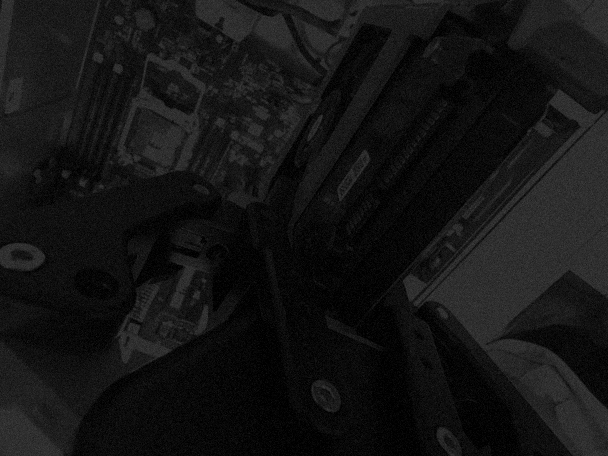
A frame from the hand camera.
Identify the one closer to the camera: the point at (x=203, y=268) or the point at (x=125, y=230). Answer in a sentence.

The point at (x=125, y=230) is closer.

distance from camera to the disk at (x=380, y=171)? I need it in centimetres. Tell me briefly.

Close to 9.7cm.

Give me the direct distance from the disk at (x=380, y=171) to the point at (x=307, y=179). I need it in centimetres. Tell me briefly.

4.1cm or so.

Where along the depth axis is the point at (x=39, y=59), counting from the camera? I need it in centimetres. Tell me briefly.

Estimated at 31.4cm.

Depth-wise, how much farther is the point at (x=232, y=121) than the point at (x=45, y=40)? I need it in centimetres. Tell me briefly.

by 13.4cm

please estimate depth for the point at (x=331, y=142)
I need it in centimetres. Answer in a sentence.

It's about 12.7cm away.

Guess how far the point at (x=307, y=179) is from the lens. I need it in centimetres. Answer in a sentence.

I'd say 13.4cm.

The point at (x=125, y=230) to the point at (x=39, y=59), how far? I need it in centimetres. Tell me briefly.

approx 32.9cm

